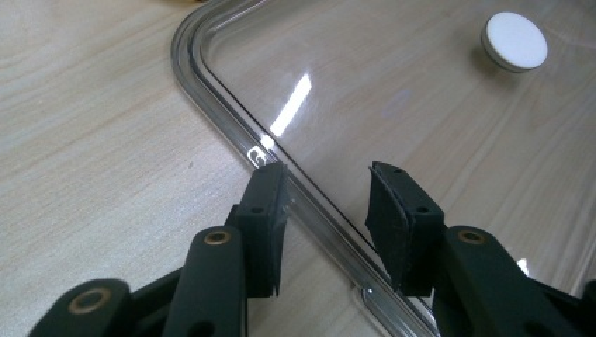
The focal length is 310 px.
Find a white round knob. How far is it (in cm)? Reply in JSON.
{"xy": [515, 41], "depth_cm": 16.9}
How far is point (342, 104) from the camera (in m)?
0.140
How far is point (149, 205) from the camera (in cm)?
10.3
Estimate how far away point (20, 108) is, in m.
0.104
